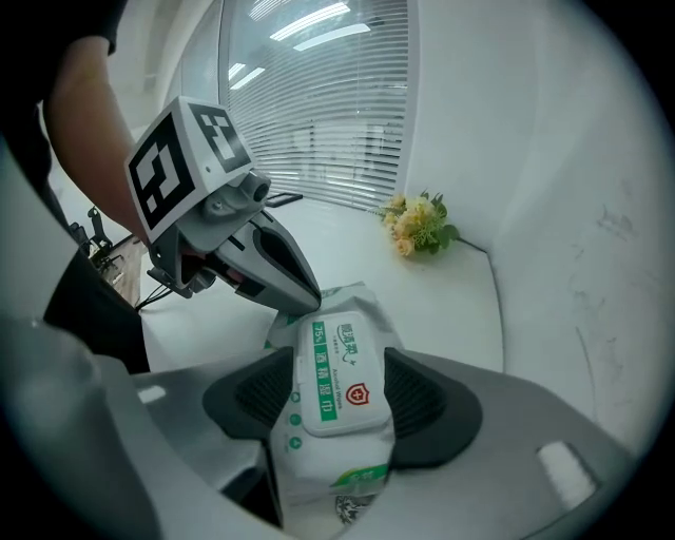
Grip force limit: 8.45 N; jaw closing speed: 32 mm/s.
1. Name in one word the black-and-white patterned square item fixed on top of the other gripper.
Marker
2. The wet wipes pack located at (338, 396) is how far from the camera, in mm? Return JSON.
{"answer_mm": 94}
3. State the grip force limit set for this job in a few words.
8.45 N
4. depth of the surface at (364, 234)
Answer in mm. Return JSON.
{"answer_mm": 394}
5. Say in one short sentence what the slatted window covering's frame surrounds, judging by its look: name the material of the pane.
The pane seems to be made of glass.
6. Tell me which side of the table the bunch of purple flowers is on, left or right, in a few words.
The flowers are yellow, on the right.
